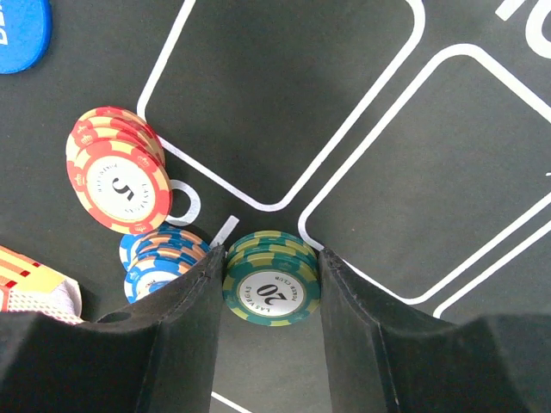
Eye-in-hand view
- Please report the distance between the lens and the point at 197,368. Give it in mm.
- Close to 93 mm.
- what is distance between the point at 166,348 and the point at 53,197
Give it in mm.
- Around 127 mm.
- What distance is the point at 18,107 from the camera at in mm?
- I'd say 139 mm.
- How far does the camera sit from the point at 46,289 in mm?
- That's 167 mm.
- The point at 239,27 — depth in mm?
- 115 mm, roughly.
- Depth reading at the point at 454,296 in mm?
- I'd say 152 mm.
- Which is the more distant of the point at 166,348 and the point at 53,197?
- The point at 53,197, by depth.
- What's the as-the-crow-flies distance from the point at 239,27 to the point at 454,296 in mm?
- Just about 143 mm.
